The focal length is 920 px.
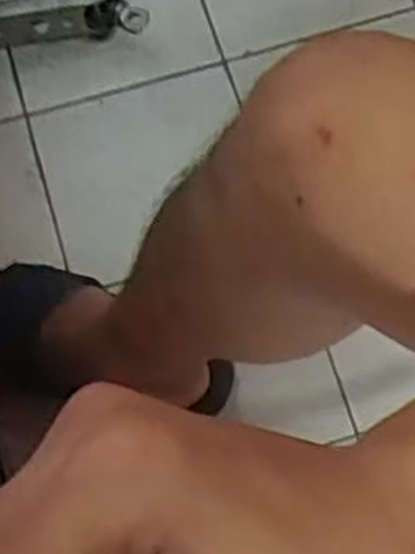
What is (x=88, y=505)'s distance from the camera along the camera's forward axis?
17.4cm

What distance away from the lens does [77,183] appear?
0.879 m

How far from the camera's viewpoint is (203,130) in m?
0.915

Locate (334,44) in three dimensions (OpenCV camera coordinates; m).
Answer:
(0.045, -0.079, 0.331)

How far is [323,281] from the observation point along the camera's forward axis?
347 millimetres

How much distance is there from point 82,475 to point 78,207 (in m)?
0.705

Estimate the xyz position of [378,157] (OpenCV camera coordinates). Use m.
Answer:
(0.056, -0.039, 0.308)

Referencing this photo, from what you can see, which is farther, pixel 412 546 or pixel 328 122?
pixel 328 122

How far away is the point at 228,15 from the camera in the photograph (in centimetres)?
93.9

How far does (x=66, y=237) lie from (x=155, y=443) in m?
0.688

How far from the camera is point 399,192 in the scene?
305 millimetres

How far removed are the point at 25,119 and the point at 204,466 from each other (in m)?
0.767

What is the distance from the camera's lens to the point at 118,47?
0.924 m

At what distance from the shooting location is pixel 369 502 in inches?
7.70

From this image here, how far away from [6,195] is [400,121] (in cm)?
61.2

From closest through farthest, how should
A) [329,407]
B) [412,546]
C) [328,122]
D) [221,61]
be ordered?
[412,546], [328,122], [329,407], [221,61]

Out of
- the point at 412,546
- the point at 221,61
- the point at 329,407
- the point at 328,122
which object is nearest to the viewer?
the point at 412,546

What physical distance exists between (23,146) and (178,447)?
744mm

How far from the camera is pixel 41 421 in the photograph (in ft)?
2.499

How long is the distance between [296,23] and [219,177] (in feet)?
1.982

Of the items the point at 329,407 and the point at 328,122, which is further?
the point at 329,407

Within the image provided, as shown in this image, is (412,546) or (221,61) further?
(221,61)

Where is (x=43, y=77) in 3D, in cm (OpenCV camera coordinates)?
(-14.8, -17.9, 91.2)
